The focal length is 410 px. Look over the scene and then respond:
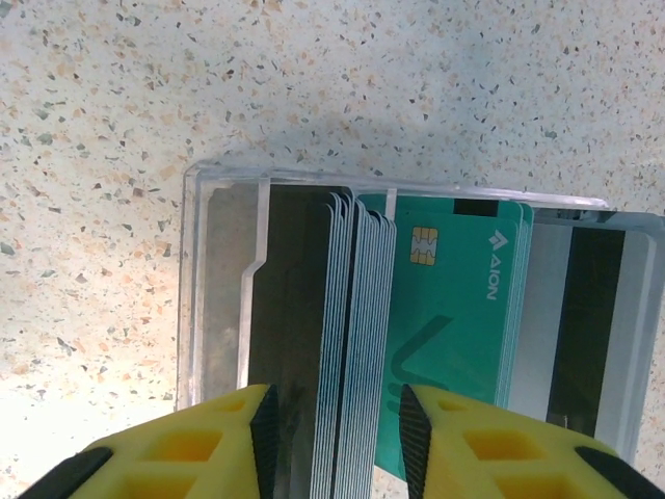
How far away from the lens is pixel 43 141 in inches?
4.76

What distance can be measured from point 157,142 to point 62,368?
7.9cm

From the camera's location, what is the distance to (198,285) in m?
0.142

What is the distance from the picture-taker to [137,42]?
126 mm

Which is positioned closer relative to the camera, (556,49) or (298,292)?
(298,292)

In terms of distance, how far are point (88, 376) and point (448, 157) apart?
0.518 feet

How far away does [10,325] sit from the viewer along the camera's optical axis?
0.124 m

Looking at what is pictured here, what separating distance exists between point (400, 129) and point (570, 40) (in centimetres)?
10.0

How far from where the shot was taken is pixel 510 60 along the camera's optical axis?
17.6cm

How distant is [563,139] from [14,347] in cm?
23.6

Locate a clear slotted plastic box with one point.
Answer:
(223,292)

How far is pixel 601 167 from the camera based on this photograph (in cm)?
20.4

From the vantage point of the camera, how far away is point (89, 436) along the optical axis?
136mm

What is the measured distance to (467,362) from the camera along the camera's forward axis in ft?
0.344

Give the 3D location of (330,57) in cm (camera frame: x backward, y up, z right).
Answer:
(-14.8, 7.2, -0.1)

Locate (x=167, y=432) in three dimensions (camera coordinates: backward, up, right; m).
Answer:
(-0.070, -0.031, -0.029)

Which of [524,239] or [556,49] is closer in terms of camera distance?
[524,239]
